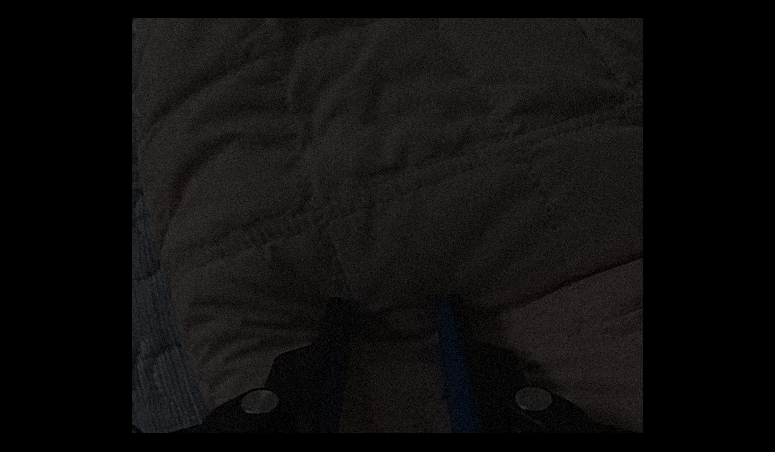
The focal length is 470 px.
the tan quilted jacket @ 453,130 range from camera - 4.8 inches
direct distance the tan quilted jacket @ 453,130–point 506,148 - 0.6 inches
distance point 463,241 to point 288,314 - 1.9 inches
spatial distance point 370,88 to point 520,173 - 1.9 inches
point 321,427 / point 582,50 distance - 4.9 inches
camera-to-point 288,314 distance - 4.6 inches
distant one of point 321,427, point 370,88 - Point 370,88
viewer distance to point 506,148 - 4.8 inches
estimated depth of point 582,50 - 5.1 inches
